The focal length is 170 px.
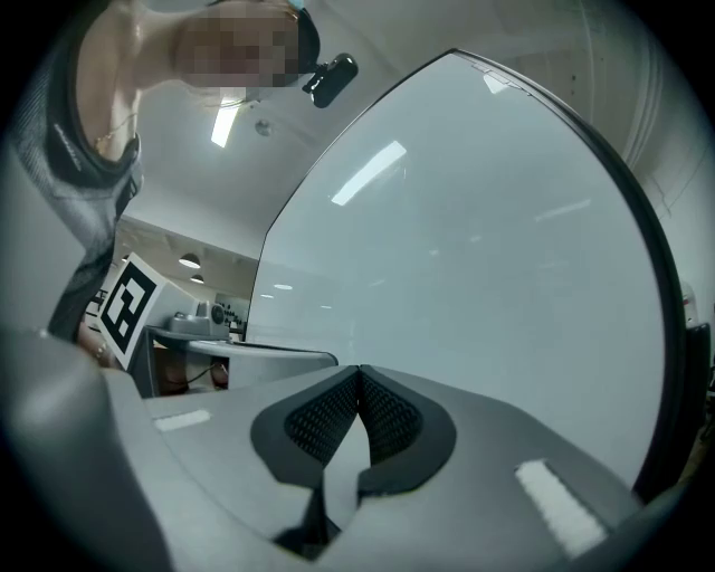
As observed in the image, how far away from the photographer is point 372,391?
87mm

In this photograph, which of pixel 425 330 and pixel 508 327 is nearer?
pixel 508 327

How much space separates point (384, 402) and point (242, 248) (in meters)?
2.976

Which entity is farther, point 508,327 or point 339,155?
point 339,155

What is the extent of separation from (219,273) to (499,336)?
572.6cm

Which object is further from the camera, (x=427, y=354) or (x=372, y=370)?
(x=427, y=354)

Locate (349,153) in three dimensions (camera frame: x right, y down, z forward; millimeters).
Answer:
(-23, -304, 332)

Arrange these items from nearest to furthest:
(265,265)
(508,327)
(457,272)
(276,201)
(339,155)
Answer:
(508,327) < (457,272) < (339,155) < (265,265) < (276,201)

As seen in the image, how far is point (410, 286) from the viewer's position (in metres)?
0.157

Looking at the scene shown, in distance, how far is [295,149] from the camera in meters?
1.709

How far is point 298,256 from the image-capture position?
402 mm

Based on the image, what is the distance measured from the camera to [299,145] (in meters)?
1.683

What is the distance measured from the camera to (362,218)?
238 millimetres

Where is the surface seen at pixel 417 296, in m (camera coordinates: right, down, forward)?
(0.053, 0.011, 0.150)

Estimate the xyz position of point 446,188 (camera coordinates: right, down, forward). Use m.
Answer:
(0.087, -0.097, 0.144)

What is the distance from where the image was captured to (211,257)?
368.0 centimetres

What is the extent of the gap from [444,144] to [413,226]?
0.366ft

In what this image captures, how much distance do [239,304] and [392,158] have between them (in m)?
6.487

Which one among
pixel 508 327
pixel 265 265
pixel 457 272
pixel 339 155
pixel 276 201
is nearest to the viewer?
pixel 508 327

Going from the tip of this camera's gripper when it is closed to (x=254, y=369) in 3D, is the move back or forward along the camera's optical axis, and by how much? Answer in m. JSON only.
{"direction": "back", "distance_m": 0.020}

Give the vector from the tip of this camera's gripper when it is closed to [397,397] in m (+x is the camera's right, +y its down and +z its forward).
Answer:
(0.025, 0.000, -0.036)

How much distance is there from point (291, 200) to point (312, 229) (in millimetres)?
406

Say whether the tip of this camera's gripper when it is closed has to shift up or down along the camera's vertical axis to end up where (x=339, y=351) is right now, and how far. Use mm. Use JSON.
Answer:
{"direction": "down", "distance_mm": 36}

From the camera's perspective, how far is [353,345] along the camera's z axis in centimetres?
19.8

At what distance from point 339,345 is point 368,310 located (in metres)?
0.070

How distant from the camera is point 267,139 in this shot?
149.9 cm

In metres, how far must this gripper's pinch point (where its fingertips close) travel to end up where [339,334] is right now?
0.119
